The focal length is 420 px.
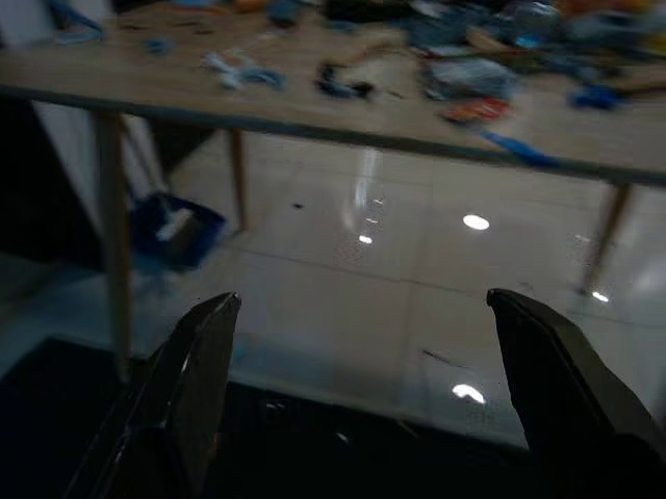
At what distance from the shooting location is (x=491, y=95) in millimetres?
484

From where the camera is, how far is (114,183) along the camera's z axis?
75.4 cm

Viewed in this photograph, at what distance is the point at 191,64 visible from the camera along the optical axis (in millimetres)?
596

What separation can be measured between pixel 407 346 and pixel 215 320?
93.4 cm

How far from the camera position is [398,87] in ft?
1.639

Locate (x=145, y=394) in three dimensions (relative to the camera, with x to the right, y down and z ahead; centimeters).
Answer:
(-3.2, 2.5, 7.1)

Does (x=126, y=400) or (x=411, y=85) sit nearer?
(x=126, y=400)

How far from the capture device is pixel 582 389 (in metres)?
0.072

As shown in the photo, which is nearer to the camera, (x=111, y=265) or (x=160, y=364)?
(x=160, y=364)

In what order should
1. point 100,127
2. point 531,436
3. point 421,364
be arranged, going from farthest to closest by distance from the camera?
point 421,364 → point 100,127 → point 531,436

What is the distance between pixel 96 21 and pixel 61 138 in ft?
1.171

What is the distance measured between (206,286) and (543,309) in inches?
45.77

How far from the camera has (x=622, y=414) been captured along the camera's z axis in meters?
0.067

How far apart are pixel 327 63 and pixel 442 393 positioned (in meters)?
0.686

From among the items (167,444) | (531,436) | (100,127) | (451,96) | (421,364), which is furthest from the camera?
(421,364)

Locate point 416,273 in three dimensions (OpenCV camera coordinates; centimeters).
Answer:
(22.8, 8.1, 115.8)

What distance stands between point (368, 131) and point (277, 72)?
18.8 cm

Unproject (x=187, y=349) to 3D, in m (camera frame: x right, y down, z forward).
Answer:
(-0.028, 0.020, 0.080)

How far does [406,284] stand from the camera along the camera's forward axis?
113.0 cm

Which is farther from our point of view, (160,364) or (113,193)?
(113,193)

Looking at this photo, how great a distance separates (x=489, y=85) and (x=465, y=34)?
164 mm

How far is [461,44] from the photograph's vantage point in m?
0.590

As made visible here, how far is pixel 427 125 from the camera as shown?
1.440 ft
